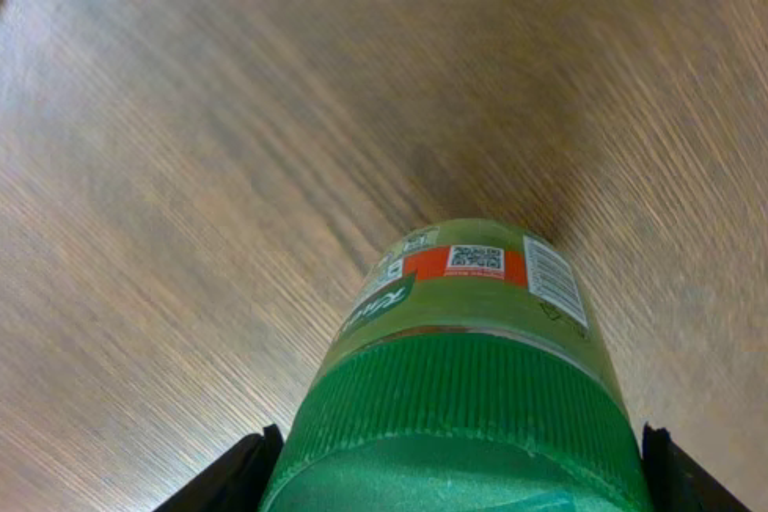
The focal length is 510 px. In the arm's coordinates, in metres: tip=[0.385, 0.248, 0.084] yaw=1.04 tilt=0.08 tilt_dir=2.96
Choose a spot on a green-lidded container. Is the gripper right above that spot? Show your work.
Green-lidded container: at (500, 384)
Spot straight below the gripper: (456, 292)
Offset right in the picture ≈ 0.009 m
Offset up in the picture ≈ 0.025 m (measured parallel to the ground, though from here the point appears below the landing spot)
Picture right, in the arm's axes = (cos(yaw), sin(yaw)) = (cos(1.04), sin(1.04)) = (0.506, 0.862)
Picture up, in the arm's axes = (-sin(yaw), cos(yaw)) = (-0.862, 0.506)
Move = offset right × picture right + offset up × picture up = 0.009 × (0.506, 0.862) + 0.025 × (-0.862, 0.506) = (-0.017, 0.020) m
Goal = tip + move = (0.385, 0.248) + (-0.017, 0.020) = (0.368, 0.268) m
Distance to move = √((-0.017)² + 0.020²) = 0.026 m
Lined up (within 0.02 m)? 0.026 ≥ 0.02, so no
